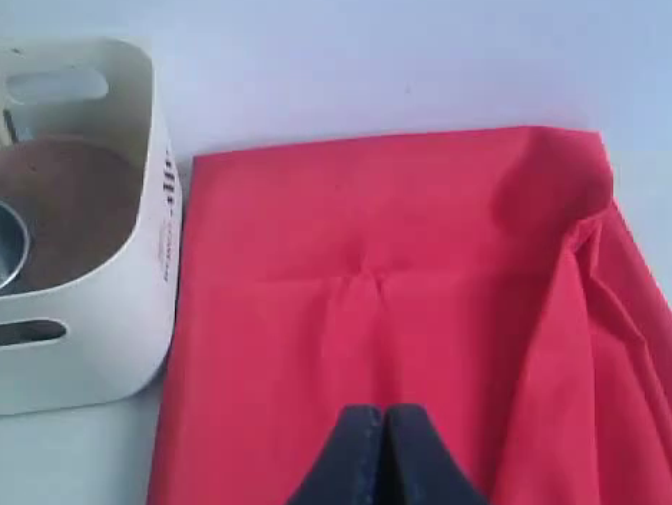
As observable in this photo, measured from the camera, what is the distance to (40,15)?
0.54m

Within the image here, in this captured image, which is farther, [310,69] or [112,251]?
[310,69]

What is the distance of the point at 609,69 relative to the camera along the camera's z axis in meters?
0.57

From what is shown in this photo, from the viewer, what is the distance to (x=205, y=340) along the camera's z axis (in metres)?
0.50

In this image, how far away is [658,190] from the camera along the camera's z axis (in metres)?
0.61

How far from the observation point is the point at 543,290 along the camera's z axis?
20.28 inches

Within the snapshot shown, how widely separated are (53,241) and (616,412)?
38.8 cm

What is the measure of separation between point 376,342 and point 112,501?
0.20 metres

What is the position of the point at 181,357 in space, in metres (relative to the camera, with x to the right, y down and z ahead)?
(-0.106, 0.072, 0.493)

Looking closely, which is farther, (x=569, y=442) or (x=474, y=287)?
(x=474, y=287)

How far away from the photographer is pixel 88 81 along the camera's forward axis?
58.1cm

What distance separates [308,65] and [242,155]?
0.333ft

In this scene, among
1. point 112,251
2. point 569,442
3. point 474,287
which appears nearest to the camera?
point 569,442

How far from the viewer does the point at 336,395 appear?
0.48m

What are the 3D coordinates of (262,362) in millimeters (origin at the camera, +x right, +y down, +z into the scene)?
(-51, 77, 502)

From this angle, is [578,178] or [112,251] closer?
[112,251]

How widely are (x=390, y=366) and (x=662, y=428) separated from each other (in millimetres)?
182

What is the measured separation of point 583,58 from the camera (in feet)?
1.86

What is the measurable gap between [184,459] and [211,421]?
30 mm

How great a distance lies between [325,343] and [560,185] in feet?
0.75

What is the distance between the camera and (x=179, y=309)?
1.700 ft

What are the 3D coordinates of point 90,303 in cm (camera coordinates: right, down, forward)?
(-13.8, 2.9, 41.1)

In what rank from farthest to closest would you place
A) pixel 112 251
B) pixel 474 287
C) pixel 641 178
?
pixel 641 178 > pixel 474 287 > pixel 112 251
